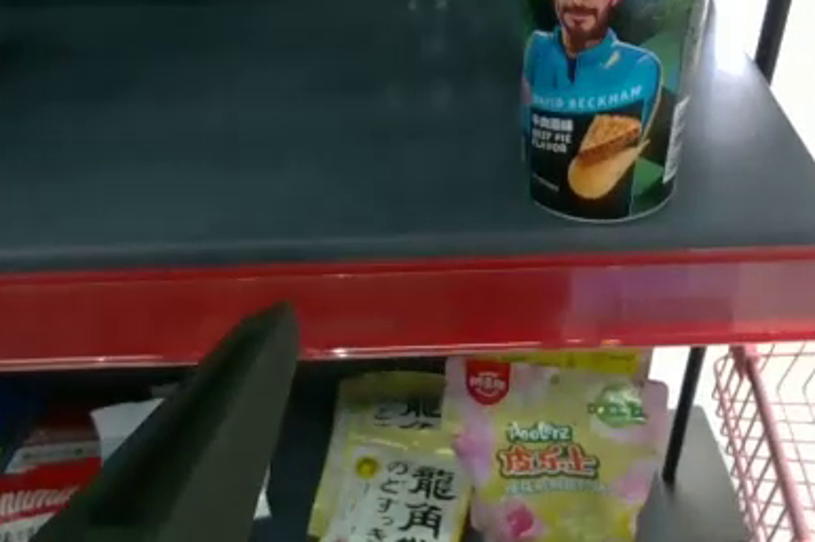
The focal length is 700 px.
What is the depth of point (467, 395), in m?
0.556
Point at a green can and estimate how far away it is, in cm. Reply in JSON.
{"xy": [615, 17], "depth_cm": 22.8}
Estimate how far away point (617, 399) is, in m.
0.531
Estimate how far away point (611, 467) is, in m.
0.548
